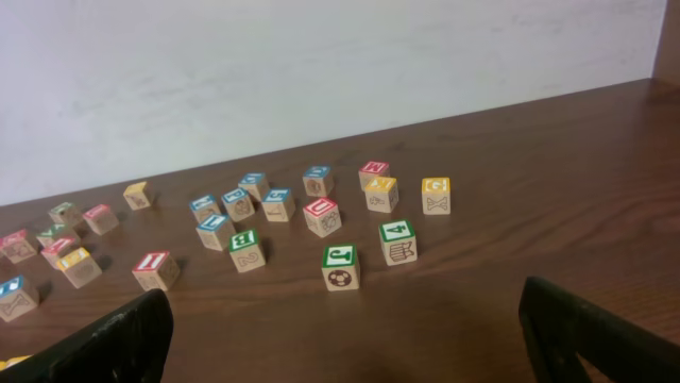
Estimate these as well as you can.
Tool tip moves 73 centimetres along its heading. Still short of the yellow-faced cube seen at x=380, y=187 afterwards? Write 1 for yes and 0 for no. 0
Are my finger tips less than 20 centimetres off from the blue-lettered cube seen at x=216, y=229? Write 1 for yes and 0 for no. 0
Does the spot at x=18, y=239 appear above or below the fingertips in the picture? above
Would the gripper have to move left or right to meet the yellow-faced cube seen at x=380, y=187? right
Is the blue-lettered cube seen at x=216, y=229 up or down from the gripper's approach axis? down
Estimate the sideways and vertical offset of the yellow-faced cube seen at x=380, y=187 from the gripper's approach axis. 4.9 centimetres to the right; 9.3 centimetres down
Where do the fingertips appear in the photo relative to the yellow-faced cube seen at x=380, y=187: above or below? below
